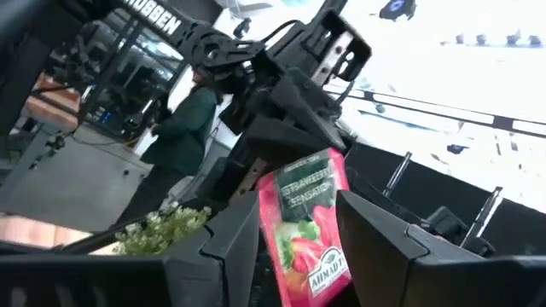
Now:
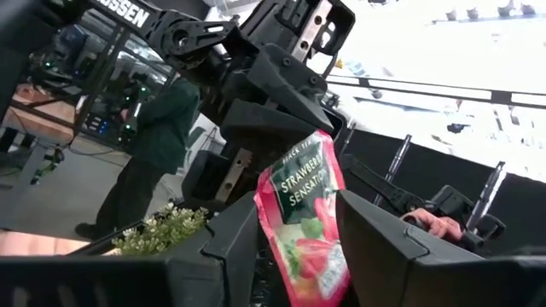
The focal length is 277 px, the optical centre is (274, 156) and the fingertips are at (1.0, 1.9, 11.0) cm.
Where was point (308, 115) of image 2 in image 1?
[323, 134]
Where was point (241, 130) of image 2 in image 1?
[260, 141]
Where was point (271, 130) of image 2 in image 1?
[288, 144]
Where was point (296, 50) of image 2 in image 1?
[316, 75]
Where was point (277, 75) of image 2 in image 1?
[298, 97]
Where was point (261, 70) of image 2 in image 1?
[284, 91]
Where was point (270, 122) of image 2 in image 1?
[288, 137]
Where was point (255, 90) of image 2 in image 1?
[276, 107]
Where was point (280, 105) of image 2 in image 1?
[297, 122]
